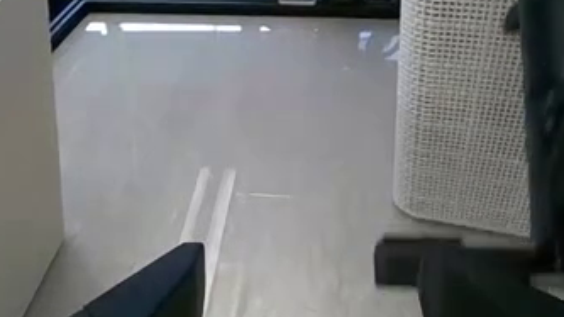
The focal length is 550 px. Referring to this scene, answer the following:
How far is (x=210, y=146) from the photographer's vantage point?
0.545 meters

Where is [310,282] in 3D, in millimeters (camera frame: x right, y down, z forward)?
(21, 92, 405)

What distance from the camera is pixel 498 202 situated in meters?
0.426

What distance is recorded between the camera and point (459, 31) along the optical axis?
1.168 feet

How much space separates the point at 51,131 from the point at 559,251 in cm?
31.4

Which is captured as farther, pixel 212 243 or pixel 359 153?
pixel 359 153

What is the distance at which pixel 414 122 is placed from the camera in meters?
0.411

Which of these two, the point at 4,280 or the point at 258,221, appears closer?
the point at 4,280

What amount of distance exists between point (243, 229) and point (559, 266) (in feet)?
0.937

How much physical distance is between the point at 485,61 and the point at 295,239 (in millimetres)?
191

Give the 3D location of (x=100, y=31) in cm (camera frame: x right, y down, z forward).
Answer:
(-25.8, -18.0, 77.1)

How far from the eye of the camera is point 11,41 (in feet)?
0.939

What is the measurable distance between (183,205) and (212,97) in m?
0.183

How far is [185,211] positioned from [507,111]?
26.3 centimetres

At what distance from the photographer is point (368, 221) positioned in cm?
45.6

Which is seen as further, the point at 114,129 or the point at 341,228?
the point at 114,129

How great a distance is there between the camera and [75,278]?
40.7 centimetres

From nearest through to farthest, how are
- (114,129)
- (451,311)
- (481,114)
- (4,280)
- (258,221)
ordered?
(451,311) < (4,280) < (481,114) < (258,221) < (114,129)

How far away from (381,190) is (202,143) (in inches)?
7.23

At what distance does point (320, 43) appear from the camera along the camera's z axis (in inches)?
28.42

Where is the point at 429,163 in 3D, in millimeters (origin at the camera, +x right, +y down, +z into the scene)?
(113, 4, 431)

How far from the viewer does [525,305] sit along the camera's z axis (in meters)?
0.077

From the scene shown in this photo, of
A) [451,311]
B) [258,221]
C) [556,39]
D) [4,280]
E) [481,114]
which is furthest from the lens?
[258,221]
